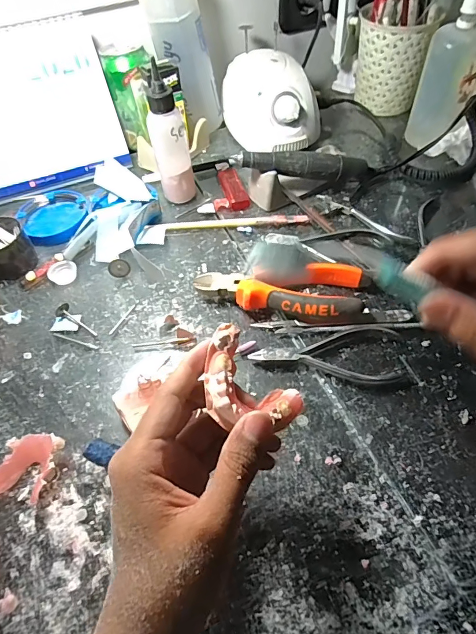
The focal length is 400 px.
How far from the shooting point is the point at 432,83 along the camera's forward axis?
449 millimetres

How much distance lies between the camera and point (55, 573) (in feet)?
0.822

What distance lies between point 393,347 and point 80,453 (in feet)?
0.858

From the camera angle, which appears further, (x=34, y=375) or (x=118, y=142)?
(x=118, y=142)

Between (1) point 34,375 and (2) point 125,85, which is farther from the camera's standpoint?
(2) point 125,85

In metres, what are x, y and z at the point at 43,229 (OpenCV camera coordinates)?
(-0.217, -0.098, 0.445)

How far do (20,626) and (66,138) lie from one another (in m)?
0.462

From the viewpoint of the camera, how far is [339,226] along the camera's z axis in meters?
0.430

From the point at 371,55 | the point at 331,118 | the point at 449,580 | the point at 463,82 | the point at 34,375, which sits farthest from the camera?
the point at 331,118

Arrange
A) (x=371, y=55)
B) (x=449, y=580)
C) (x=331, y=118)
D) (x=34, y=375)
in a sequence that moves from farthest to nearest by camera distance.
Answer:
(x=331, y=118) > (x=371, y=55) > (x=34, y=375) > (x=449, y=580)

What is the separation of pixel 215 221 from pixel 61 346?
207 millimetres

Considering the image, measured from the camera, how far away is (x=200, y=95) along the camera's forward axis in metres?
0.507

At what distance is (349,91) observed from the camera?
59.2 cm

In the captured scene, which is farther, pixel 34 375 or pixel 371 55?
pixel 371 55

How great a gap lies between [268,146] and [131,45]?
0.647ft

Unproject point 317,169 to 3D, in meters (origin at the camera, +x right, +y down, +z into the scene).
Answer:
(0.085, -0.159, 0.428)

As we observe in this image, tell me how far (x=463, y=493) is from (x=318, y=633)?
12.7 centimetres

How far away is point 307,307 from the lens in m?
0.338

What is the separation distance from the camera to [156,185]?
466mm

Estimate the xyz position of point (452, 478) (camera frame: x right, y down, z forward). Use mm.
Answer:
(145, 109, 270)

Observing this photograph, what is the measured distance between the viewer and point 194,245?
0.422 m

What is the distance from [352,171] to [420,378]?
242 mm

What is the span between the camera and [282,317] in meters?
0.360
